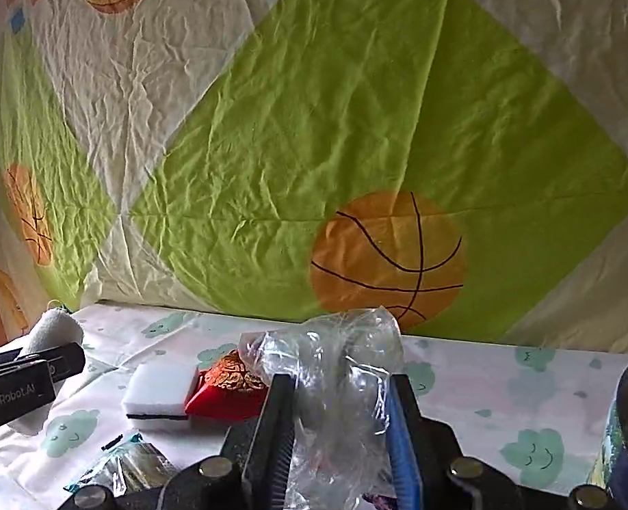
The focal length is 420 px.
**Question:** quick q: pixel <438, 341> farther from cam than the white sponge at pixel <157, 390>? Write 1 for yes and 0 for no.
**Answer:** 1

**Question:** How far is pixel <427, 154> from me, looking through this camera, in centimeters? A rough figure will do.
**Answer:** Approximately 34 cm.

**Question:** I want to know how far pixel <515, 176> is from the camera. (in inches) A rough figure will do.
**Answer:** I'd say 12 in.

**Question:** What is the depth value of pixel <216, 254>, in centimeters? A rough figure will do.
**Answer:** 45 cm from the camera.

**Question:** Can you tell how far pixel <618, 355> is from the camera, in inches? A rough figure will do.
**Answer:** Estimated at 13 in.

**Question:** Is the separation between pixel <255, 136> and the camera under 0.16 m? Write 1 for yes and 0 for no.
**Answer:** 0

